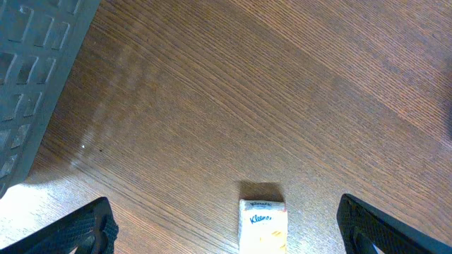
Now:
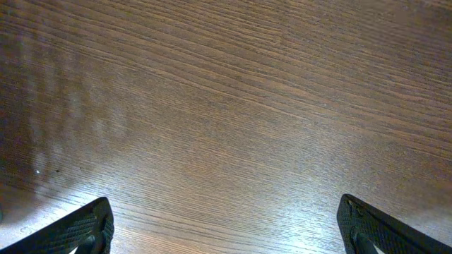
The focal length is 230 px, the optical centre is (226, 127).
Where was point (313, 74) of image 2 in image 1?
[322, 136]
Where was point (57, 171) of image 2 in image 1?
[100, 151]
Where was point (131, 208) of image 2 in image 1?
[150, 199]
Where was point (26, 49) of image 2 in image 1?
[124, 54]
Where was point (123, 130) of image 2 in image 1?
[172, 134]
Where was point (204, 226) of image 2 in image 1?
[205, 230]
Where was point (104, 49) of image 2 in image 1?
[184, 73]
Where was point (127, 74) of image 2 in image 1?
[193, 95]
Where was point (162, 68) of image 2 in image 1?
[220, 100]
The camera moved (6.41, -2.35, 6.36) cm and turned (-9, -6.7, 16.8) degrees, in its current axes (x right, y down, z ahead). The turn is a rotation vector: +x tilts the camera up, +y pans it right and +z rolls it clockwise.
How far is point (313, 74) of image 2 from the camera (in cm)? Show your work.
Match in image 1: (322, 136)
Lens distortion: small
Without the rotation = (322, 136) rotated by (9, 6.7, -16.8) degrees = (350, 65)
Parallax in x = 350 - 313 = 37 px
Pixels from centre = 350 - 226 = 124 px
Depth = (focal length * move right - pixels from centre * move ahead) / parallax = (230 * 6.41 - 124 * 6.36) / 37 = (1474.3 - 788.64) / 37 = 685.66 / 37 = 18.5 cm
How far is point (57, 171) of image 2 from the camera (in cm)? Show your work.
Match in image 1: (100, 151)
Lens distortion: small
Without the rotation = (100, 151) rotated by (9, 6.7, -16.8) degrees = (140, 144)
Parallax in x = 140 - 57 = 83 px
Pixels from centre = 140 - 226 = -86 px
Depth = (focal length * move right - pixels from centre * move ahead) / parallax = (230 * 6.41 - (-86) * 6.36) / 83 = (1474.3 - (-546.96)) / 83 = 2021.26 / 83 = 24.4 cm
